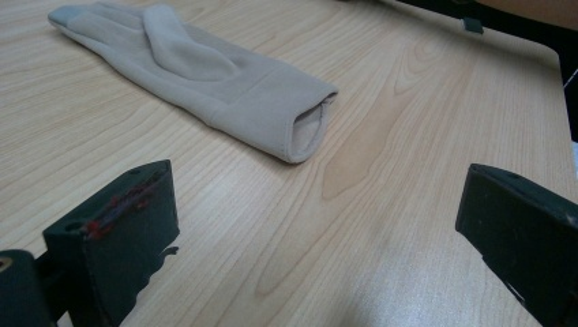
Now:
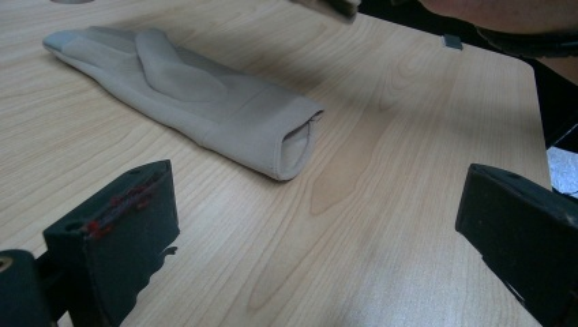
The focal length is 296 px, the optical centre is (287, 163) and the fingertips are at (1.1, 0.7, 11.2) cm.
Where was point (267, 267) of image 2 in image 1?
[277, 252]
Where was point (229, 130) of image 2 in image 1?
[239, 110]
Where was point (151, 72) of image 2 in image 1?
[159, 50]
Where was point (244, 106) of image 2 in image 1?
[255, 86]
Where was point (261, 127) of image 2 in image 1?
[271, 108]
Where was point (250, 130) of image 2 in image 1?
[260, 110]
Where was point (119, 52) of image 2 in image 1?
[126, 28]
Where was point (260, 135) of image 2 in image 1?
[271, 116]
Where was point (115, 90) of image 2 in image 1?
[121, 67]
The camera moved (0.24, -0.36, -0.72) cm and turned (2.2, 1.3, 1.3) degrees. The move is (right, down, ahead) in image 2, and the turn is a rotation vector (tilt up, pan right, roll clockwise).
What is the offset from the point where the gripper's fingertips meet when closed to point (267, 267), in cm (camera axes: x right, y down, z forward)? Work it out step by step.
In image 1: (277, 252)
Lens distortion: small
With the camera's turn undone = (277, 252) rotated by (-2.2, -1.3, -1.3) degrees = (272, 265)
Parallax in x = 272 - 267 = 5 px, too small to triangulate
Depth by eye ≈ 13.4 cm
Right of the camera = (x - centre x) · depth / focal length = (267 - 287) · 13.4 / 296 = -0.9 cm
Down from the camera = (y - centre y) · depth / focal length = (267 - 163) · 13.4 / 296 = 4.7 cm
Offset = (right, down, depth) - fingertips = (-0.9, 4.7, 13.4) - (1.1, 0.7, 11.2) = (-2.0, 4.0, 2.2) cm
Would closing now pinch that exact spot? no
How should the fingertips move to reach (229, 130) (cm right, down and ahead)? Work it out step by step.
In image 1: (239, 110)
Lens distortion: small
With the camera's turn undone = (239, 110) rotated by (-2.2, -1.3, -1.3) degrees = (231, 123)
Parallax in y = 123 - 130 = -7 px, too small to triangulate
Depth by eye ≈ 19.4 cm
Right of the camera = (x - centre x) · depth / focal length = (229 - 287) · 19.4 / 296 = -3.8 cm
Down from the camera = (y - centre y) · depth / focal length = (130 - 163) · 19.4 / 296 = -2.2 cm
Offset = (right, down, depth) - fingertips = (-3.8, -2.2, 19.4) - (1.1, 0.7, 11.2) = (-4.9, -2.9, 8.2) cm
Would closing now pinch that exact spot? no
